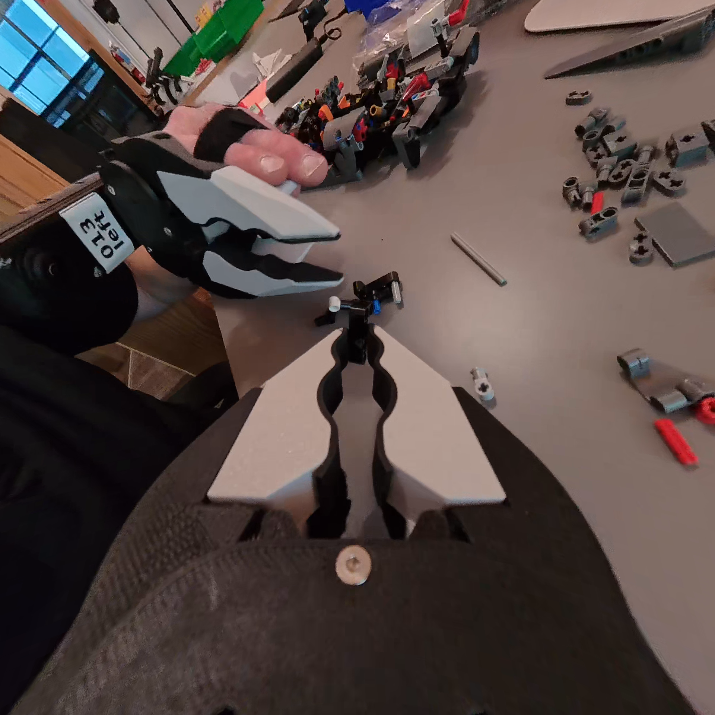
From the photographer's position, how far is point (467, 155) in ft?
0.77

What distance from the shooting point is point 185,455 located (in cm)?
7.2

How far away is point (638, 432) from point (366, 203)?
0.25m

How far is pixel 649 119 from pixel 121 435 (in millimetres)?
420

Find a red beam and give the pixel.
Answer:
(676,441)

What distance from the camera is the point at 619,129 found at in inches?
6.54

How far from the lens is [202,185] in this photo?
0.487ft

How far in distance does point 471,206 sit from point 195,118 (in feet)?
0.64

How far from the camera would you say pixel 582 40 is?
222 mm

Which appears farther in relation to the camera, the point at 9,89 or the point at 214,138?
the point at 9,89

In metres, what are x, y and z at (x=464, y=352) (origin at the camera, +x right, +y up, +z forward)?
(0.059, 0.003, 0.165)

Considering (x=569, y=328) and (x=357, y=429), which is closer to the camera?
(x=569, y=328)

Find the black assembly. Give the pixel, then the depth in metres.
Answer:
[358, 310], 0.155 metres

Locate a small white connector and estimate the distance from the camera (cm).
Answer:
(481, 383), 14.5 cm

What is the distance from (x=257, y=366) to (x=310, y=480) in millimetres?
201

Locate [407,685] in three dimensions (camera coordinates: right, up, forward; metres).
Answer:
(0.006, -0.042, 0.038)

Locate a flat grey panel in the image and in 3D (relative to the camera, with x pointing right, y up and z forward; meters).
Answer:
(673, 234), at (0.142, 0.055, 0.135)

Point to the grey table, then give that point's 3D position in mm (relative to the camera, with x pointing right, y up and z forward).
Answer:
(502, 348), at (75, 5, 155)

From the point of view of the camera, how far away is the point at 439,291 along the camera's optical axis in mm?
191

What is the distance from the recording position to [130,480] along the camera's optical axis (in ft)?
0.76

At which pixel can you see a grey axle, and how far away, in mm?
[478,258], 181 mm

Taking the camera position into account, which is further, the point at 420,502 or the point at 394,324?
the point at 394,324

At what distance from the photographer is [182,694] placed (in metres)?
0.04
